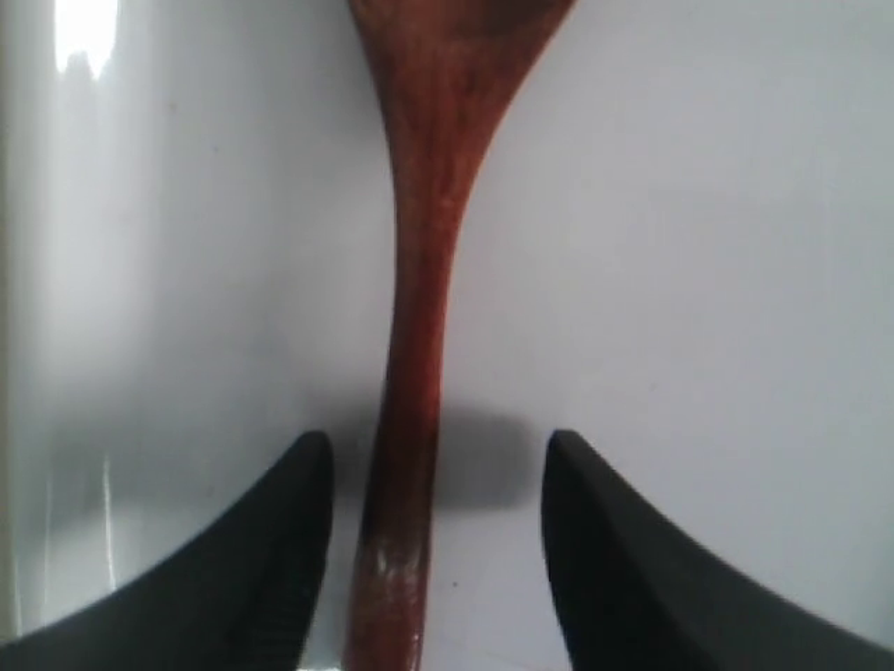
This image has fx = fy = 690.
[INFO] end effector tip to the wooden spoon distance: 7.0 cm.
